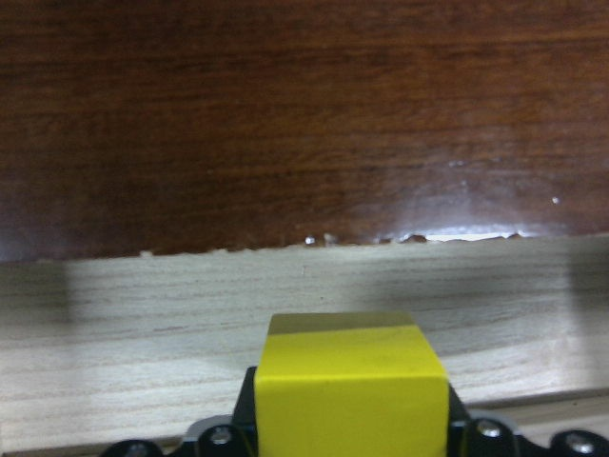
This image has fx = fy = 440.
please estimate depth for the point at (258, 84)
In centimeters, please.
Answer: 11.1 centimeters.
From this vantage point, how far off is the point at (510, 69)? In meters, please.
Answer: 0.118 meters.
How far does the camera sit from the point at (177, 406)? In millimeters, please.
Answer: 204 millimeters.
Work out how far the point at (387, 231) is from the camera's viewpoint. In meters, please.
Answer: 0.117 meters.
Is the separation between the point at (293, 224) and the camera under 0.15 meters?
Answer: Yes.
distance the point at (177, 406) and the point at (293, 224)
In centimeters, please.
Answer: 13.5 centimeters.
